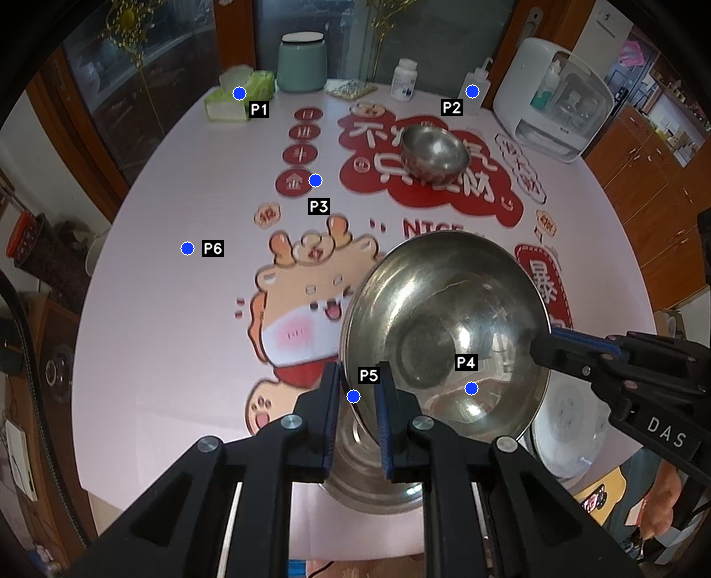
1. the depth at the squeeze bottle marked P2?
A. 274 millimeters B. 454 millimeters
B
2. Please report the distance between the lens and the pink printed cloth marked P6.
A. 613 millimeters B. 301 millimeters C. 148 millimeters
B
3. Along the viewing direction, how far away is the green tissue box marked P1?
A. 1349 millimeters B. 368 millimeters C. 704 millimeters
B
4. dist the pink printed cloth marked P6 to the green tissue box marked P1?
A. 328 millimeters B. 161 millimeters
A
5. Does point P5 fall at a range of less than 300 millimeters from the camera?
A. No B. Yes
B
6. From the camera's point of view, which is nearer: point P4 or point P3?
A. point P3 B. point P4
B
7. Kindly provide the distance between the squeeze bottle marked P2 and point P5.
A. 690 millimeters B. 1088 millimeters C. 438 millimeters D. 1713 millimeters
A
